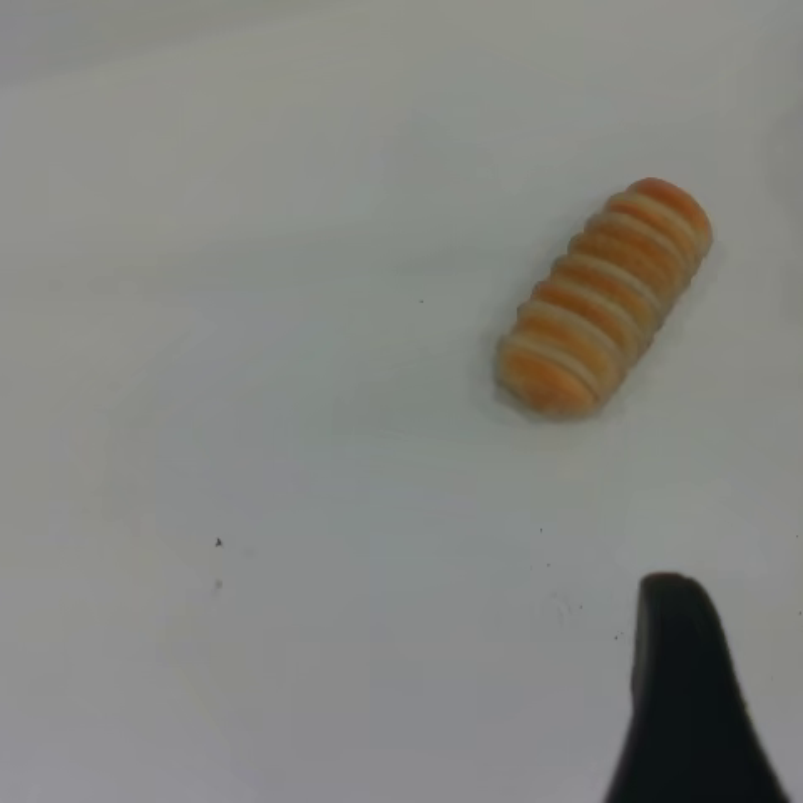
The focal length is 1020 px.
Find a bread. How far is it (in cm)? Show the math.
Position in the image: (603, 300)
Edge pixels: (524, 407), (684, 193)
Apparent size = sqrt((684 - 524)**2 + (407 - 193)**2) = 267 px
Actual size ~ 14.3 cm
Distance = focal length * actual size / apparent size = 1020 * 14.3 / 267 = 54.6 cm
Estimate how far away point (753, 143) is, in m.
0.605
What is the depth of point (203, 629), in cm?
47.6
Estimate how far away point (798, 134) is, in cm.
60.9
